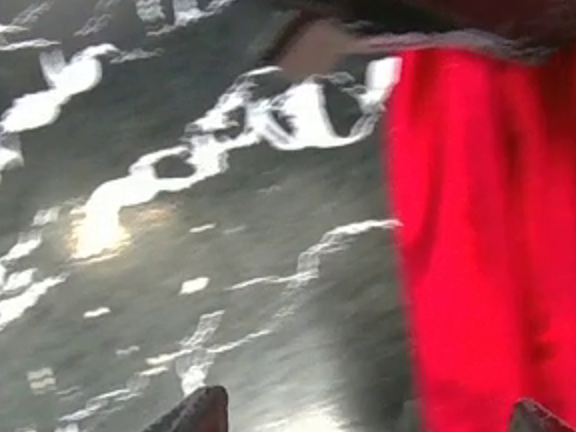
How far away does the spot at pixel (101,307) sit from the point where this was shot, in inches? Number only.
8.6

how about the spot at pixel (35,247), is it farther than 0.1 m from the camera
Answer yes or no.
yes

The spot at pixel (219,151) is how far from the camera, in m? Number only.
0.209

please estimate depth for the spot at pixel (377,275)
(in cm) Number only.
19.7

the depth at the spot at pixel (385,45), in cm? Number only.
13.4

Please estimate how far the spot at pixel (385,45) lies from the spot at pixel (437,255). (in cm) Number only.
7.0

